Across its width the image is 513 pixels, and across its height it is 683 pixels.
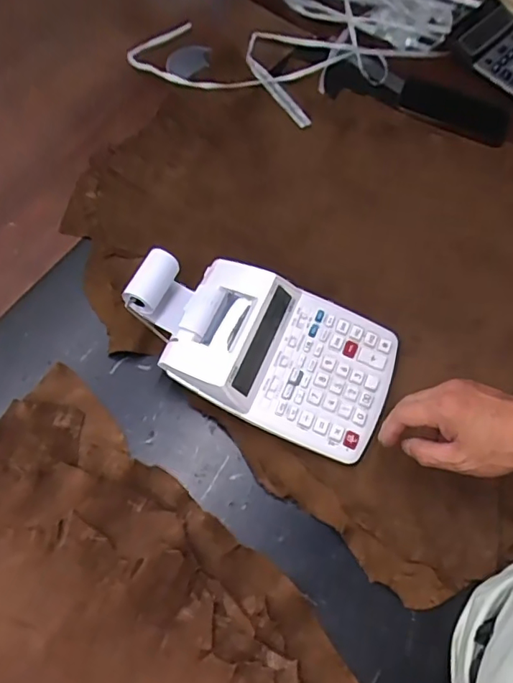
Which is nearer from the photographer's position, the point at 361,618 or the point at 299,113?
the point at 361,618

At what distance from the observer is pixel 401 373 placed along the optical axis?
0.605 meters

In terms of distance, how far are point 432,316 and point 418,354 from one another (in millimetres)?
51

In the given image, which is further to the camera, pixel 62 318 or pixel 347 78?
pixel 347 78

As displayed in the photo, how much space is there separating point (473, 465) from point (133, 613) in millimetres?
312

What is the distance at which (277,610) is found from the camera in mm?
490

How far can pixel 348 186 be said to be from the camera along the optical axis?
2.331ft

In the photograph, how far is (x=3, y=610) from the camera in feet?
1.520

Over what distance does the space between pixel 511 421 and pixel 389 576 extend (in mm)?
195

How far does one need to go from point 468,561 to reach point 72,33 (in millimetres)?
878

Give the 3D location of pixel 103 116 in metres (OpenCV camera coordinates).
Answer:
(-0.209, -0.307, 0.740)

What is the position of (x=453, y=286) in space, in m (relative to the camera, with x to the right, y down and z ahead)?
(0.234, -0.065, 0.645)

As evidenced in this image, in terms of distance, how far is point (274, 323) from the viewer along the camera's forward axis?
57.3cm

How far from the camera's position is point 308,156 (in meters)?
0.720

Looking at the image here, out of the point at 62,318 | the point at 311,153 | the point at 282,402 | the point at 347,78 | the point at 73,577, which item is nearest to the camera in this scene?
the point at 73,577

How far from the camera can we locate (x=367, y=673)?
0.479 m

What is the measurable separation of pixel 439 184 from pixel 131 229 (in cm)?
41.6

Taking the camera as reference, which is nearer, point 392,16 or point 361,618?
point 361,618

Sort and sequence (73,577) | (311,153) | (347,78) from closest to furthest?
1. (73,577)
2. (311,153)
3. (347,78)

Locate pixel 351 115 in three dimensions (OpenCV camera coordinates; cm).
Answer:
(13.5, -32.1, 77.2)

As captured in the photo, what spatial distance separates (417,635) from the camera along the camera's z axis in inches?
19.43

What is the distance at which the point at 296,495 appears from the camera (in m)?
0.530

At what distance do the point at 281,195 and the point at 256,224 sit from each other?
5.6cm
